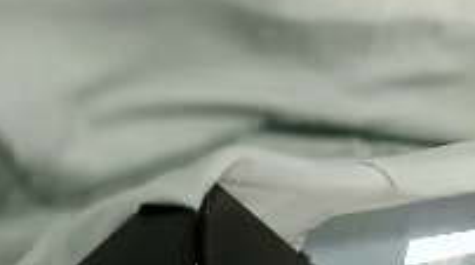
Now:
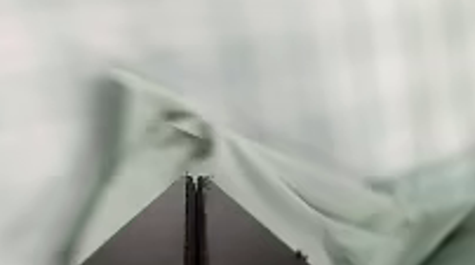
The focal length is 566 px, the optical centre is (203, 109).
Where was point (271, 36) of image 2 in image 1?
out of view
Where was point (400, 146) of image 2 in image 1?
out of view
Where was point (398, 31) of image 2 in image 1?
out of view
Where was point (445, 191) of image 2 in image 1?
out of view
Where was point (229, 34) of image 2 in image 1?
out of view
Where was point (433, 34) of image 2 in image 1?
out of view
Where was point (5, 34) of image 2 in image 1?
out of view
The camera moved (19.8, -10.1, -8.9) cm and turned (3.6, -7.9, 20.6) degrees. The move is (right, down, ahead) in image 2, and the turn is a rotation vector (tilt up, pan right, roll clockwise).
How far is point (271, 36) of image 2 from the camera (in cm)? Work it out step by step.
Match in image 1: out of view, so can't triangulate
Depth by eye: about 50.5 cm
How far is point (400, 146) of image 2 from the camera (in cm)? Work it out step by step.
Match in image 1: out of view, so can't triangulate
Depth by eye: about 59.4 cm
